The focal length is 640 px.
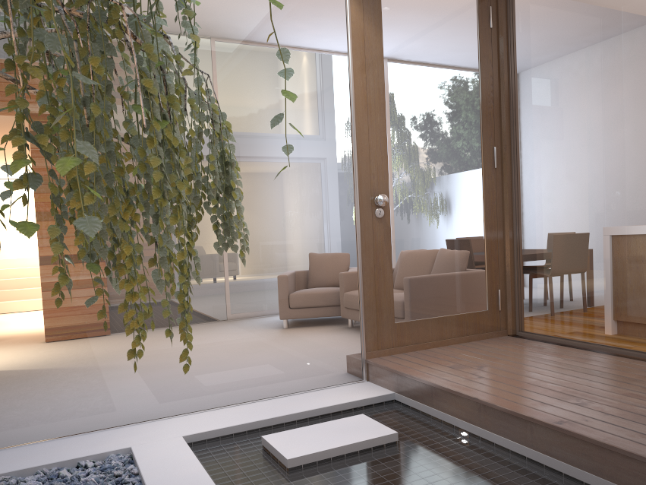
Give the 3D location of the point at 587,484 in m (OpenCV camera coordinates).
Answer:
(0.95, 0.88, 2.12)

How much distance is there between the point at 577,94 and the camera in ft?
12.0

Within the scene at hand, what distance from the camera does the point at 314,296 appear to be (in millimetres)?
3891

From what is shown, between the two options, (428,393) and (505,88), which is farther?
(505,88)

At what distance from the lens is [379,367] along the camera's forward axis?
12.5 ft

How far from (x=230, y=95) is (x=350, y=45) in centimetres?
77

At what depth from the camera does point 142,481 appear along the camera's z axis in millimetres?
2768

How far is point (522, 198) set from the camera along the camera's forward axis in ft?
13.9

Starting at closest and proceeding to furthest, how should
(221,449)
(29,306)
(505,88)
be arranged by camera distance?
(221,449), (29,306), (505,88)

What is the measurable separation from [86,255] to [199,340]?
7.02ft

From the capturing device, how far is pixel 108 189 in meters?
1.32

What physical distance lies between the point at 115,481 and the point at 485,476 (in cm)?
149

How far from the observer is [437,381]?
321 cm

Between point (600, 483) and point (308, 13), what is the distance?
3.03 m

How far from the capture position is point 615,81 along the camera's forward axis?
11.1 feet

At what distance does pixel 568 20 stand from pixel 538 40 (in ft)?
1.00

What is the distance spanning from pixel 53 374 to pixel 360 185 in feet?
5.98

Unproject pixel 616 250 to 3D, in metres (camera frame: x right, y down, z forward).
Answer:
(1.65, 0.04, 3.40)

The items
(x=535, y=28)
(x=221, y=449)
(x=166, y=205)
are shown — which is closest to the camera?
(x=166, y=205)

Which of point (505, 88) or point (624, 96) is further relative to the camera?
point (505, 88)

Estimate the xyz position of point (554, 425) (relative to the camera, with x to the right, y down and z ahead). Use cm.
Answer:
(87, 70, 228)

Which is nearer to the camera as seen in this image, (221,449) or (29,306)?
(221,449)

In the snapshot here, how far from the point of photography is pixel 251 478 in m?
2.70
